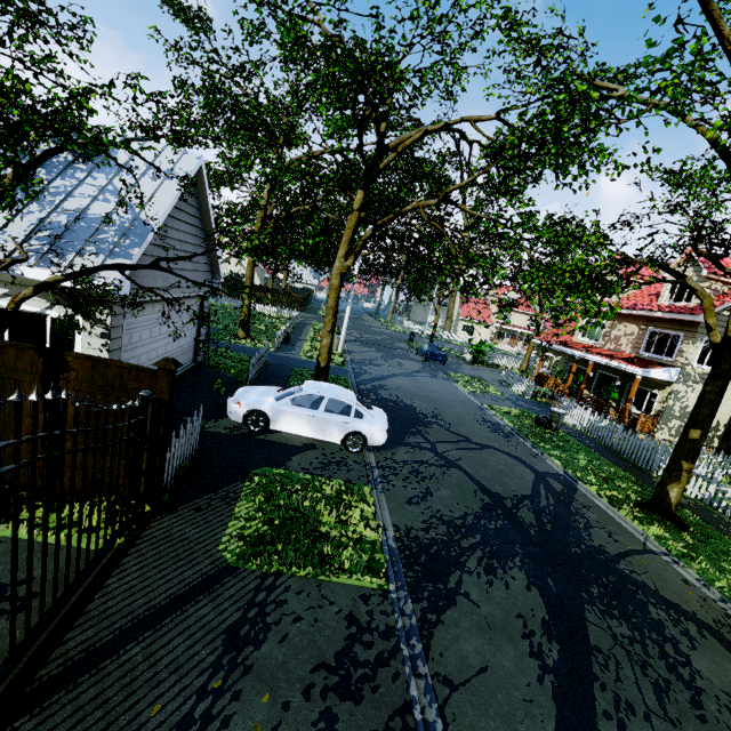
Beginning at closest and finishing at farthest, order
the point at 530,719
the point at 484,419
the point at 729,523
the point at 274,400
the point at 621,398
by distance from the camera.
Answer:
the point at 530,719
the point at 274,400
the point at 729,523
the point at 484,419
the point at 621,398

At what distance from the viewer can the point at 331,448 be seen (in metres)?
10.2

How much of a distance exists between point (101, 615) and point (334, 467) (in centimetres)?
539

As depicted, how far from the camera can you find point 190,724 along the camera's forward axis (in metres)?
3.53

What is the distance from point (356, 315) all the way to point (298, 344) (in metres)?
37.3

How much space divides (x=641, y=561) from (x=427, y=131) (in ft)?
46.2

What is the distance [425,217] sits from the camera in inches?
439

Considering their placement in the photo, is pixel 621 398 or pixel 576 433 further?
pixel 621 398

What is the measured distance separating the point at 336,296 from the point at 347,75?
6709 millimetres

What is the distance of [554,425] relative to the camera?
1658 centimetres

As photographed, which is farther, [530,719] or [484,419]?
[484,419]

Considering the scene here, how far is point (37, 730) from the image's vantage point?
3.25 m

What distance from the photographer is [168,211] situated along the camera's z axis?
8133mm

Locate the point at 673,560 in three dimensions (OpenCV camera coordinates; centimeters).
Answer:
(715, 452, 848)

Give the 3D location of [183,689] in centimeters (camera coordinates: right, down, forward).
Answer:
(-189, 337, 380)

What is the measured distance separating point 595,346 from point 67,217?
25.4 meters

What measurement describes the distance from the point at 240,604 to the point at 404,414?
10523mm

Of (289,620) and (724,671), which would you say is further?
(724,671)

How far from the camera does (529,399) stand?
22.4 metres

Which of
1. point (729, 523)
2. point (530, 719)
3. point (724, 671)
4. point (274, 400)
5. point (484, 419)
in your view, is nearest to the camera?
point (530, 719)

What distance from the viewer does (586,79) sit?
11.0 metres

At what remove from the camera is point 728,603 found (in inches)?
288

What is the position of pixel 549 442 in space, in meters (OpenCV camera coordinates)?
(7.64, 3.19, 15.13)
